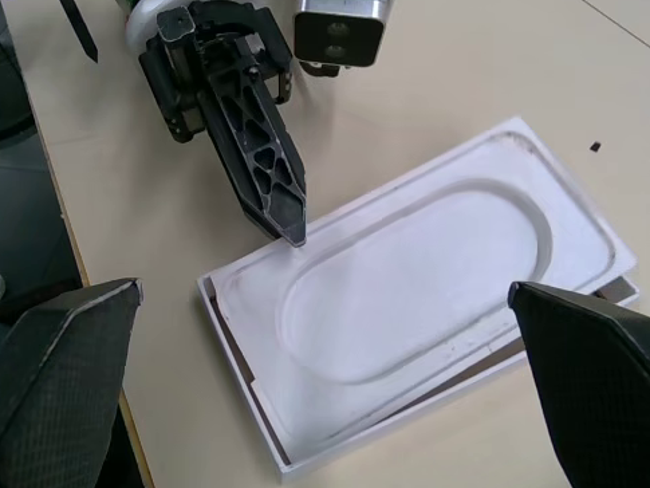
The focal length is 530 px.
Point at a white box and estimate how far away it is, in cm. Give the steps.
Pixel: (257, 397)
Edges: (239, 382), (589, 202)
Size in pixels = sqrt((589 - 239)^2 + (382 - 202)^2) = 394 px
Real size: about 17.2 cm
Distance = focal length * real size / size in pixels = 530 * 17.2 / 394 = 23.1 cm
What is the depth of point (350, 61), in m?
0.242
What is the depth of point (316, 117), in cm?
32.9
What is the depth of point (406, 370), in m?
0.220
